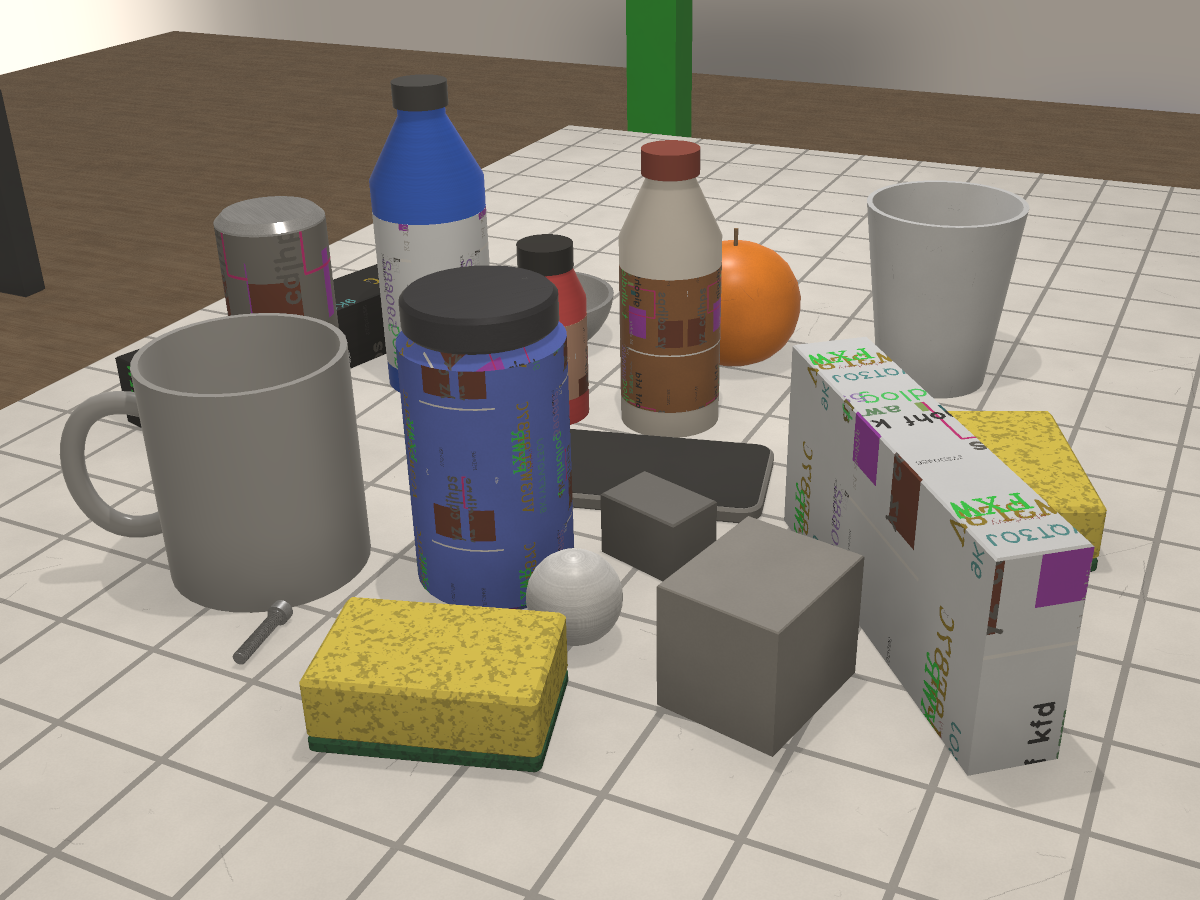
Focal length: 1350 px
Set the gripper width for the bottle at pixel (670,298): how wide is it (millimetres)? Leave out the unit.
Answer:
52
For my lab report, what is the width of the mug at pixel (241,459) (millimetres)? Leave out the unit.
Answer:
127
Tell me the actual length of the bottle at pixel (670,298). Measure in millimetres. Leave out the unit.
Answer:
154
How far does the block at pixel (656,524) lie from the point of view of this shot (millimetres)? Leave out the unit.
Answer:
587
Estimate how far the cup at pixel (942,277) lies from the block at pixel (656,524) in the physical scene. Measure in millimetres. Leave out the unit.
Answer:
239
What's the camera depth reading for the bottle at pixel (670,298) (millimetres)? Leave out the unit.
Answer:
687
